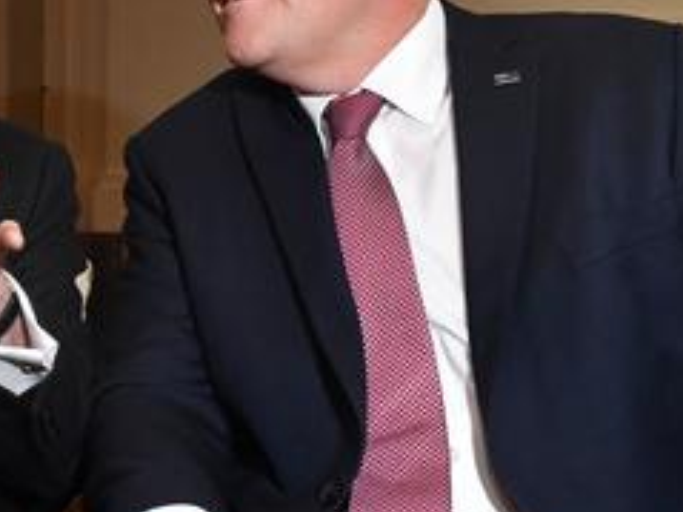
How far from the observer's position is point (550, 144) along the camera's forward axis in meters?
1.66

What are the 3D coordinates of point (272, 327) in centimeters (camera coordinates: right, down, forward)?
(-7, 8, 166)

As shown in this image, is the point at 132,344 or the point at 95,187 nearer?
the point at 132,344

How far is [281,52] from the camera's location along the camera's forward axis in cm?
174

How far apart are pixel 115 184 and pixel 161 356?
6113mm

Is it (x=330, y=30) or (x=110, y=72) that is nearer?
(x=330, y=30)

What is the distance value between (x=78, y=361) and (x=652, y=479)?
622mm

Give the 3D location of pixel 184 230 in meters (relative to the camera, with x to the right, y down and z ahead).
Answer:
(-0.17, -0.03, 1.72)

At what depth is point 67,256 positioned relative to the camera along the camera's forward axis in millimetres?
1904

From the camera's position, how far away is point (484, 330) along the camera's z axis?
1.59 meters

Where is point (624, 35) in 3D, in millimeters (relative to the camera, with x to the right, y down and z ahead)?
(298, -234, 1694)

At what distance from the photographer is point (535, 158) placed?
1.66 m

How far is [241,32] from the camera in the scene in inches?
68.6

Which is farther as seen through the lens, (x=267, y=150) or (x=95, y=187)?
(x=95, y=187)

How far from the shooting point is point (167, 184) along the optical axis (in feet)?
5.75

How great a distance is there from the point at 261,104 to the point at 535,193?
0.35m

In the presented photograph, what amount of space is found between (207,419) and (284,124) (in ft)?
1.13

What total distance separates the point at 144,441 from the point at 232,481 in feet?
0.52

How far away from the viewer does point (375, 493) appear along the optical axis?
1.59 metres

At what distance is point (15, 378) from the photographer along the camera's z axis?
62.5 inches

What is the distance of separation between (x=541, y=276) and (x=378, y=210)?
191 mm
